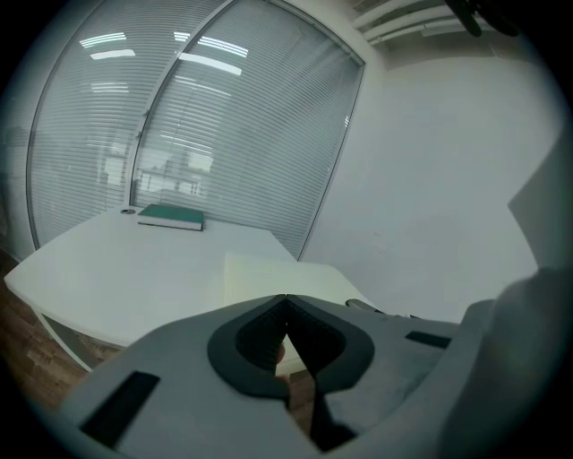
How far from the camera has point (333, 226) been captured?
3.247 ft

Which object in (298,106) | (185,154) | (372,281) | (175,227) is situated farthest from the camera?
(372,281)

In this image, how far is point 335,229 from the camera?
3.292ft

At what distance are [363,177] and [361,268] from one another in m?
0.63

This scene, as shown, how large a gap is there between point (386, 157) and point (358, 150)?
209 mm

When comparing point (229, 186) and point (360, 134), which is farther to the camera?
point (360, 134)

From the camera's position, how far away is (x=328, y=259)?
1030 mm

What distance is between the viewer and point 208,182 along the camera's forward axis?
589 mm

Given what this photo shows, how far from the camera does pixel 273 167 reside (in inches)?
27.32

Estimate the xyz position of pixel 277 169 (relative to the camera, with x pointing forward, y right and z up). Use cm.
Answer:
(70.7, -5.2, 32.5)

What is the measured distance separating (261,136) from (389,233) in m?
0.92

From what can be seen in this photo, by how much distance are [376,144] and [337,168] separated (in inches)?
12.78

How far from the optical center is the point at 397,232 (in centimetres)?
67.7

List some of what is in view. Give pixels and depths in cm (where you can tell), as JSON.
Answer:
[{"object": "book", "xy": [169, 215], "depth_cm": 44.3}, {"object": "board", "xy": [269, 273]}]

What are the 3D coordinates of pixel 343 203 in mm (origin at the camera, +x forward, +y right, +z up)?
(951, 422, 185)

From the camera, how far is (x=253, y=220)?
757mm

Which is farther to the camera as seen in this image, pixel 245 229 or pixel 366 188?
pixel 366 188

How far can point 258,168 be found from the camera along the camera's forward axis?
66.3cm
